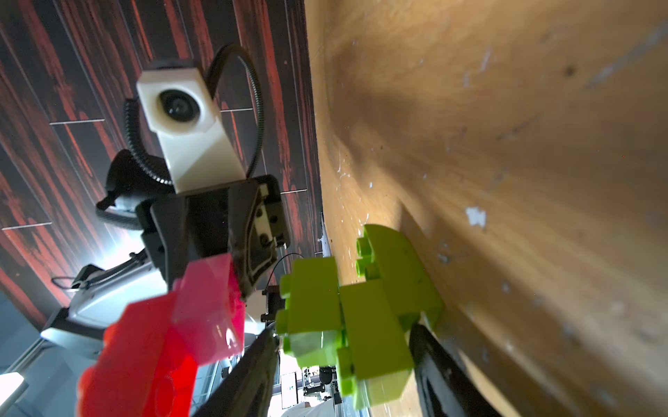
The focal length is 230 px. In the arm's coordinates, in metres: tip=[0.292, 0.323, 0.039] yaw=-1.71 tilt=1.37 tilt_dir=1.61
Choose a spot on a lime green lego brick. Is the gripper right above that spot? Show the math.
Lime green lego brick: pixel (395, 265)
Spot straight below the gripper: (337, 339)
Offset right in the image ~ -0.014 m, ignoring height (the point only appears right of the landing spot because of the viewpoint)
Offset up in the image ~ 0.019 m
Image right, in the arm's axes = (cos(yaw), sin(yaw)) = (cos(-1.71), sin(-1.71)) = (-0.139, -0.990)
Image up, in the arm's axes = (-sin(yaw), cos(yaw)) = (0.990, -0.139)
Move = offset right * image right + offset up * image up = -0.014 * (-0.139, -0.990) + 0.019 * (0.990, -0.139) = (0.021, 0.011) m
New position = tip + move = (0.292, 0.323) + (0.021, 0.011) = (0.313, 0.334) m
Distance to move = sqrt(0.021**2 + 0.011**2) = 0.024 m
Lined up (within 0.02 m)? 0.024 >= 0.02, so no
